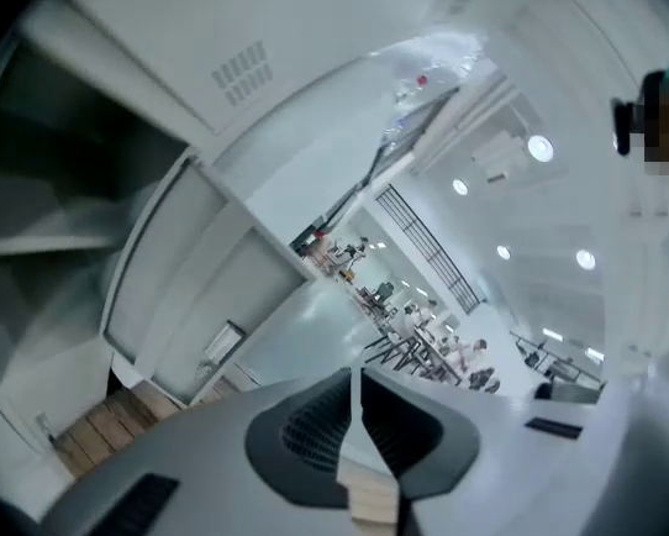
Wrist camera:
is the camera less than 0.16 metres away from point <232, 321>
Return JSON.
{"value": false}
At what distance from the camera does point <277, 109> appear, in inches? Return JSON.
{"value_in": 10.4}
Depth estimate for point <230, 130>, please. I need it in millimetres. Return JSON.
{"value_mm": 220}
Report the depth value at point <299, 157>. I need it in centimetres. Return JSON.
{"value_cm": 31.4}
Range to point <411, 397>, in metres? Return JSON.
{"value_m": 0.057}
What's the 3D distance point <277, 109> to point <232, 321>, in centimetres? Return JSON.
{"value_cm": 36.1}
